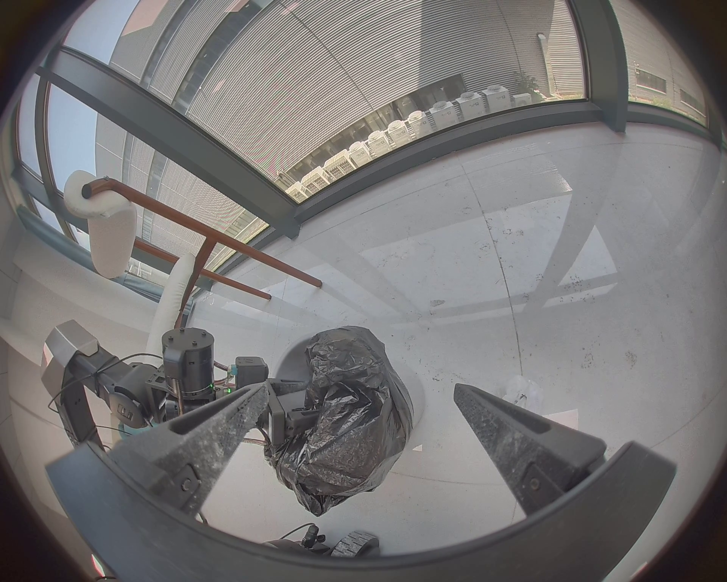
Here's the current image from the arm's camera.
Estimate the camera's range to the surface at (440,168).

about 60.5 cm

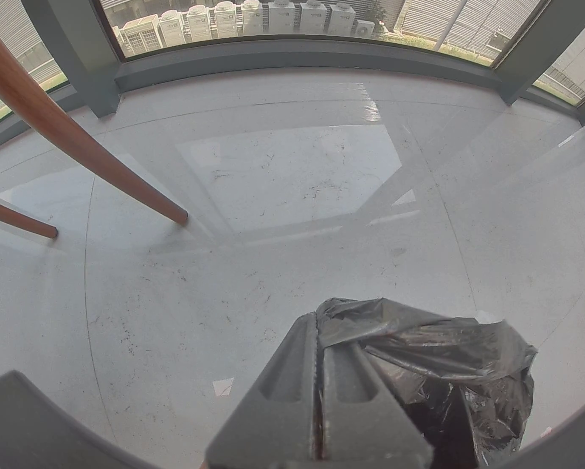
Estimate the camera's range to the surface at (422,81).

about 54.3 cm

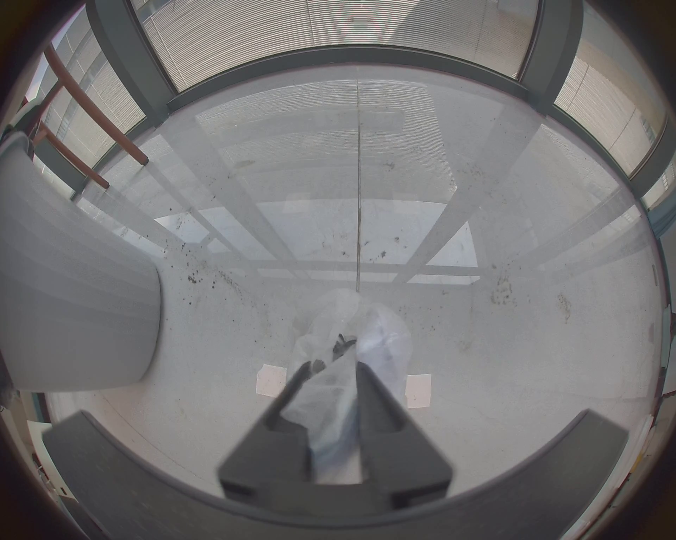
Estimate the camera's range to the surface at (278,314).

about 17.0 cm

